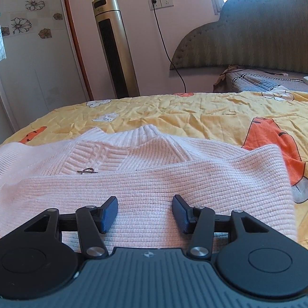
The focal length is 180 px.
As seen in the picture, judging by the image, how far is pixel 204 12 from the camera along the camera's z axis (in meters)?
0.826

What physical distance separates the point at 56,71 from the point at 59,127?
89.5 centimetres

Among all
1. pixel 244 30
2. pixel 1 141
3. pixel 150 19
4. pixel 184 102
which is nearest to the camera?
pixel 184 102

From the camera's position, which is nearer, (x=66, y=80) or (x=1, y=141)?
(x=1, y=141)

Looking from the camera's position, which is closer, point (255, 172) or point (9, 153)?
point (255, 172)

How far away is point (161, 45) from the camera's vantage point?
1.034 meters

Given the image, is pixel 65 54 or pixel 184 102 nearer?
pixel 184 102

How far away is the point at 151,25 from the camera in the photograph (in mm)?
965

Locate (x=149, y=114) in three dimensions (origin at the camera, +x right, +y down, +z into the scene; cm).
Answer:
(-0.9, -8.2, 35.5)

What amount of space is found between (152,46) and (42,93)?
798 millimetres

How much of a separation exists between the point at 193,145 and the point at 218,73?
3.427ft

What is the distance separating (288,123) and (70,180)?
0.362 meters

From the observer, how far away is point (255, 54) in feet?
2.874

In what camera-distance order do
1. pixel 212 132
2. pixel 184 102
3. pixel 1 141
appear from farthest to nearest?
pixel 1 141, pixel 184 102, pixel 212 132

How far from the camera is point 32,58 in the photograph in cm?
78.9

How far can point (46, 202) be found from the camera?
0.565 ft

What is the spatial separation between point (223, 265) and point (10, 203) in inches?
10.07

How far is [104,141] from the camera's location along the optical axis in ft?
0.833

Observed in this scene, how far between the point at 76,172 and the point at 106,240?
0.409 feet

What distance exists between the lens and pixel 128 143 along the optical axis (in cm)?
25.1

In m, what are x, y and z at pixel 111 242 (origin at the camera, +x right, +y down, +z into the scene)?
(-0.033, 0.069, 0.122)

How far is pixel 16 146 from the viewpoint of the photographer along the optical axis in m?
0.297

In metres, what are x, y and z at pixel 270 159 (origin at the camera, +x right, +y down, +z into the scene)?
(0.114, 0.004, 0.145)
